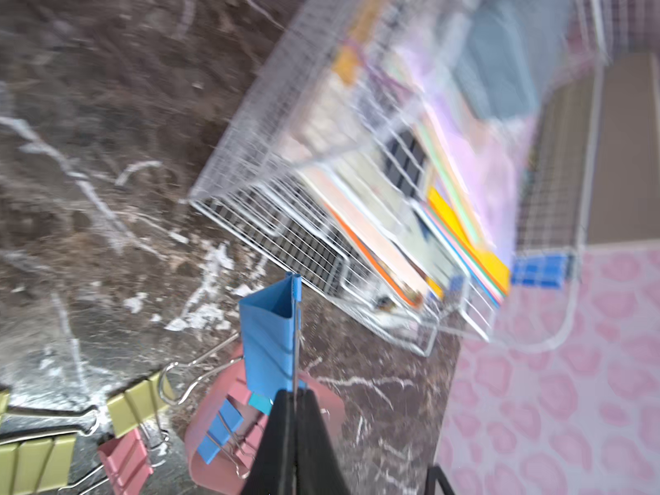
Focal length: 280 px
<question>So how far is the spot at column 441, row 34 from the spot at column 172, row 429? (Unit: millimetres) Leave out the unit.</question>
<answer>366</answer>
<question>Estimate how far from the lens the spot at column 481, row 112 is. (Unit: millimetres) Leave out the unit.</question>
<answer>171</answer>
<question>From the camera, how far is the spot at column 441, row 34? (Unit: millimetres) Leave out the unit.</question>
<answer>148</answer>
